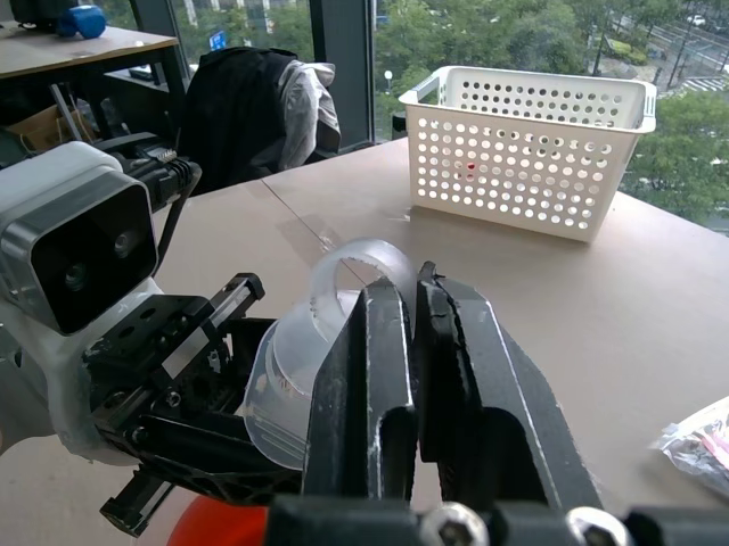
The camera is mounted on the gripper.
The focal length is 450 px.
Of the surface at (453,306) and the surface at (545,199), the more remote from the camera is the surface at (545,199).
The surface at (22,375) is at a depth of 15.3 centimetres.
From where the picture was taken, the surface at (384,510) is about 4.9 centimetres away.
